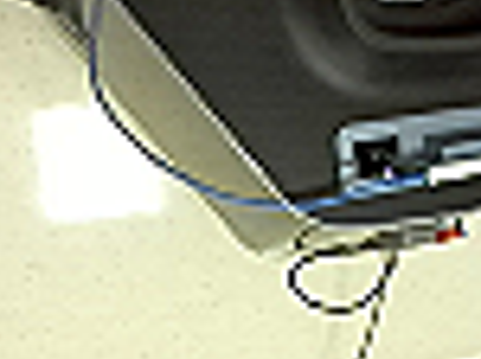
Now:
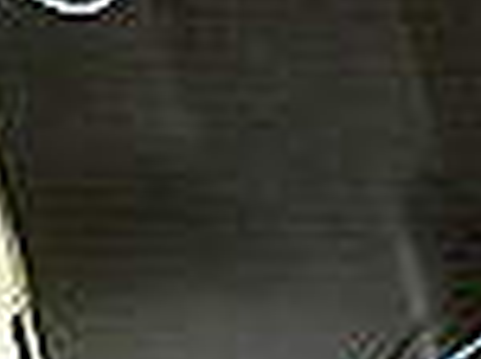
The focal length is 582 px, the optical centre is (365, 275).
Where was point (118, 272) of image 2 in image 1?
out of view
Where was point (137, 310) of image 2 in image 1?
out of view
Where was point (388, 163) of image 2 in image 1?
out of view
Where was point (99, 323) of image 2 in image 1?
out of view
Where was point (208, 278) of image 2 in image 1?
out of view
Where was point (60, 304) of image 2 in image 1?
out of view
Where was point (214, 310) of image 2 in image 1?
out of view
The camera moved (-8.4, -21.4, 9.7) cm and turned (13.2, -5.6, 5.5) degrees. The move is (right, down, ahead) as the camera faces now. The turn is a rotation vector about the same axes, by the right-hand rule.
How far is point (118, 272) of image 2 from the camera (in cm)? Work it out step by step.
In image 1: out of view, so can't triangulate
Depth by eye ~ 27.2 cm
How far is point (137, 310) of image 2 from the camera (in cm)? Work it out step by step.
In image 1: out of view, so can't triangulate
Depth by eye ~ 27.3 cm
